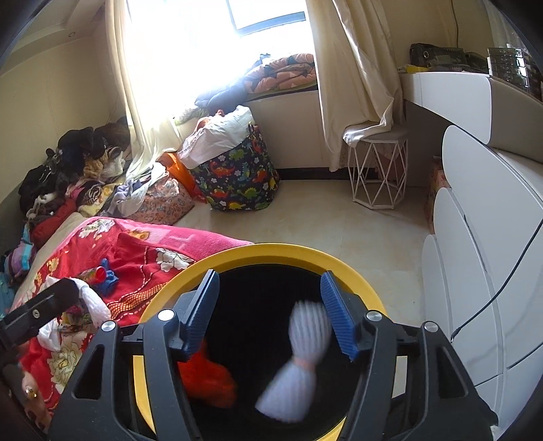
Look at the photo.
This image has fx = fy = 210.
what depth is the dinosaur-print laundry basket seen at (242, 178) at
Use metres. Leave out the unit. 1.168
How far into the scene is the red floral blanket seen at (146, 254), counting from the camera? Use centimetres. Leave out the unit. 33.3
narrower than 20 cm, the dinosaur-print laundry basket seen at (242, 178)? nope
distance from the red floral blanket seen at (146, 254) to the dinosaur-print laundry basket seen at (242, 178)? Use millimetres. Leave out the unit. 895
